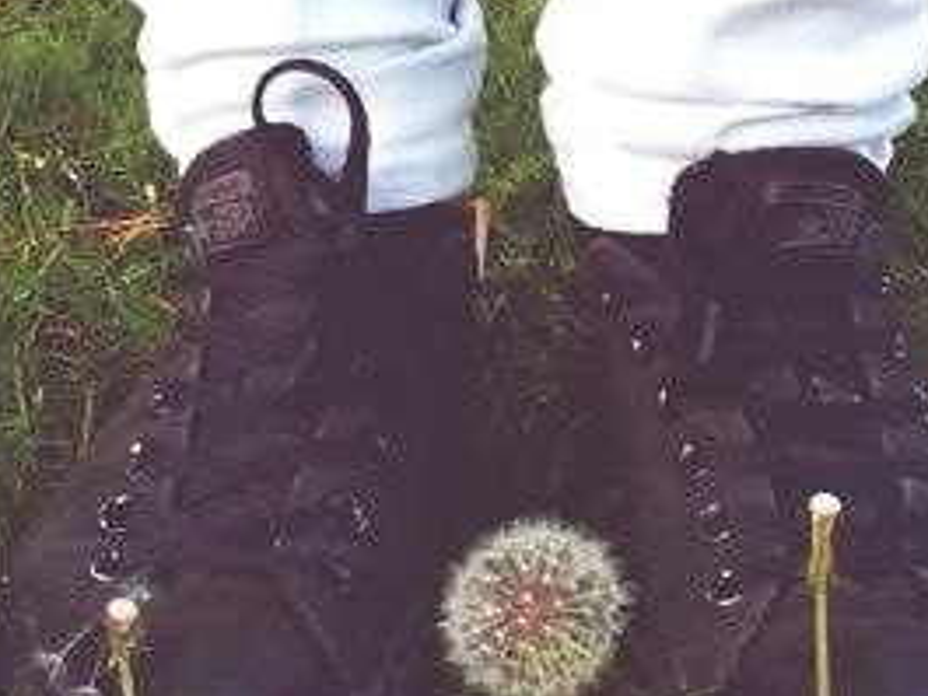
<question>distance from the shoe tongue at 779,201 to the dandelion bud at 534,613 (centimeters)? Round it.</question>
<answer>Approx. 11 centimetres.</answer>
